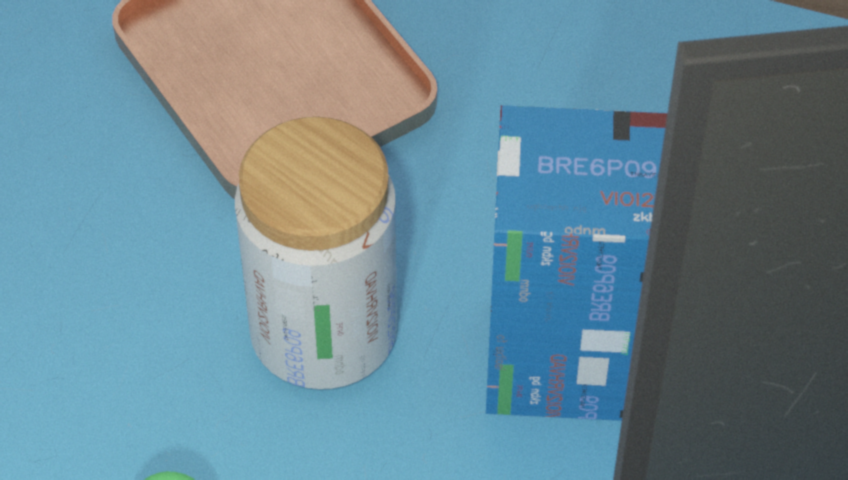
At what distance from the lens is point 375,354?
103.2 cm

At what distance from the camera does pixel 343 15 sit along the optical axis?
46.26 inches

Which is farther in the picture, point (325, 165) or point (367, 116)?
point (367, 116)

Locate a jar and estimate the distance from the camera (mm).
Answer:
(318, 251), 951 mm

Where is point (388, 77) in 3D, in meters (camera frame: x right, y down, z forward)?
(-0.019, -0.086, 1.150)

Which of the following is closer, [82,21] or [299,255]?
[299,255]

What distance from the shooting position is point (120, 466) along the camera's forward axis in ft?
3.34

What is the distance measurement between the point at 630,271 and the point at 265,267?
0.16 meters

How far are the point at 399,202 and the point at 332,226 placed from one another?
0.559 feet

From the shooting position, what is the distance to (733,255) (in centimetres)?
64.7

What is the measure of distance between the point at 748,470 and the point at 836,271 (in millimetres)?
121

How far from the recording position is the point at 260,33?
1168mm

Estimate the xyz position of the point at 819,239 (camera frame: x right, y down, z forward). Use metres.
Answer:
(0.117, 0.000, 0.646)

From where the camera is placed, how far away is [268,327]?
1.01 meters

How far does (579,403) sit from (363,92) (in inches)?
8.78

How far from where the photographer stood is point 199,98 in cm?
114.2

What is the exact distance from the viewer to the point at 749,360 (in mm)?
698

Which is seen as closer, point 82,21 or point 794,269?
point 794,269
